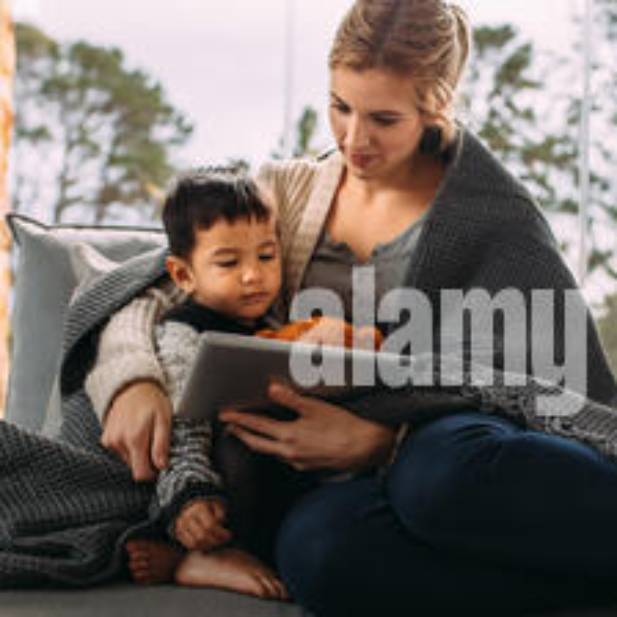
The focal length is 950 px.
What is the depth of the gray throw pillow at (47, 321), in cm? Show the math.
Endpoints: (39, 220), (39, 432)
True size ≈ 33.9 cm
Size in the image = 432 - 220 = 212 px
Depth = focal length · true size / size in the image = 950 · 33.9 / 212 = 151.9 cm
